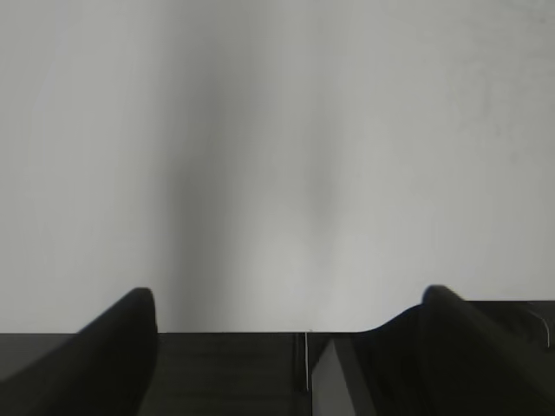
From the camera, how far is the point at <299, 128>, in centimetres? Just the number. 33.3
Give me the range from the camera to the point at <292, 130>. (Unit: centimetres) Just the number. 33.3
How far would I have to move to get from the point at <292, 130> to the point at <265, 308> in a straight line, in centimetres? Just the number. 14.0
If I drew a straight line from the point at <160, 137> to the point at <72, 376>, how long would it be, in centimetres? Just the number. 27.7
